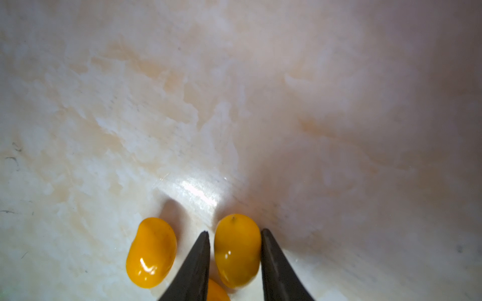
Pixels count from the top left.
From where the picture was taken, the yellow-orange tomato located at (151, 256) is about 93 mm away.
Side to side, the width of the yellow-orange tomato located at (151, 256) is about 26 mm.
